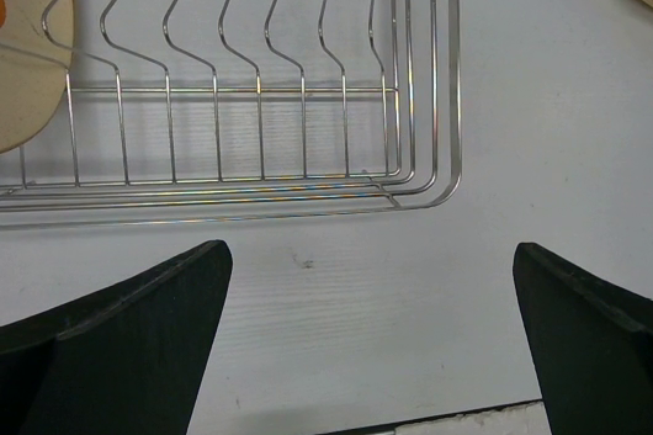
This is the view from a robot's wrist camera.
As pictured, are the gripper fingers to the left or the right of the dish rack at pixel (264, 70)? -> right
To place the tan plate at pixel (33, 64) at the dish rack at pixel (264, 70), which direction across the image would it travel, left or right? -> right
